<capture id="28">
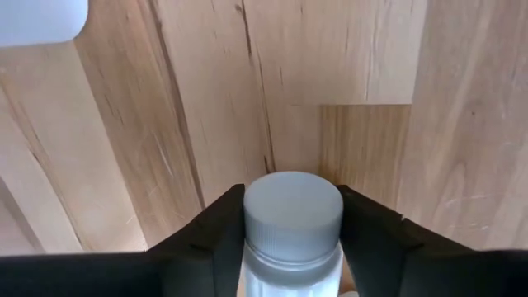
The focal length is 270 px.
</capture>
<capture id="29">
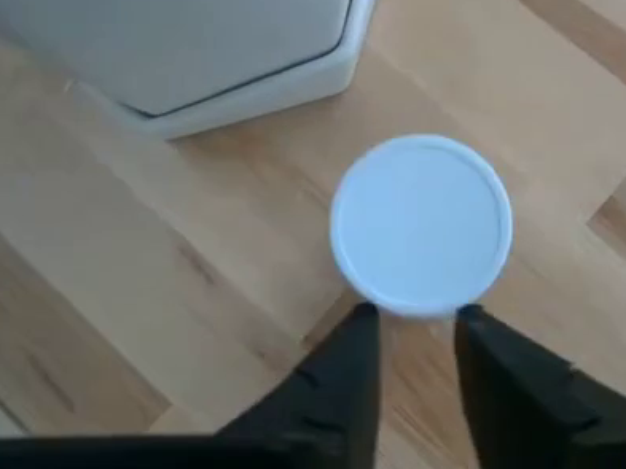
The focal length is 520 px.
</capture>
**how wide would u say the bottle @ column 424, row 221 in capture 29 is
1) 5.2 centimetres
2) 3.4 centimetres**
2

